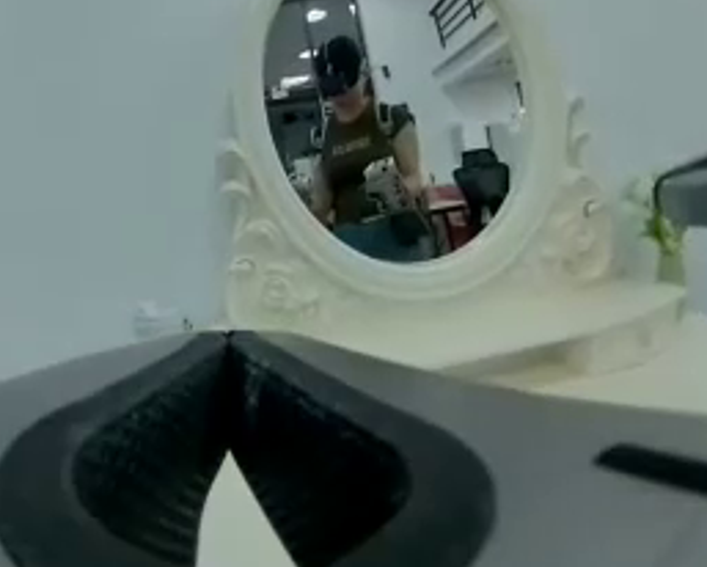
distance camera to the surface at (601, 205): 0.715 m
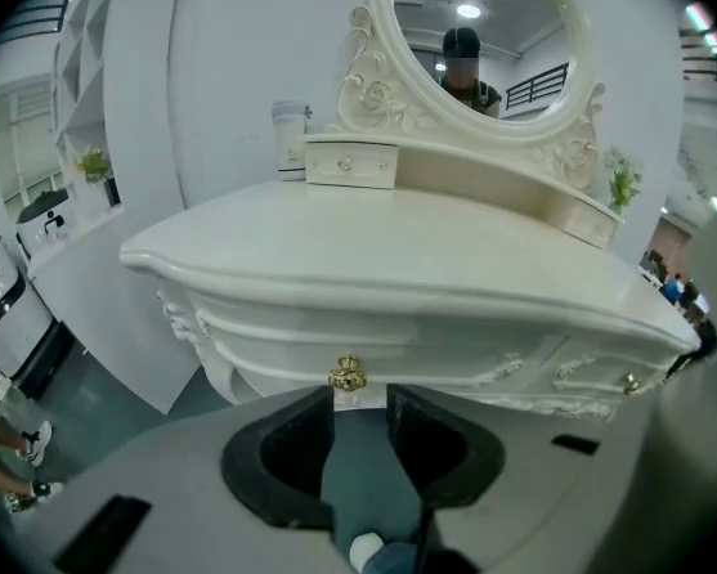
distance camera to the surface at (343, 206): 0.207 m
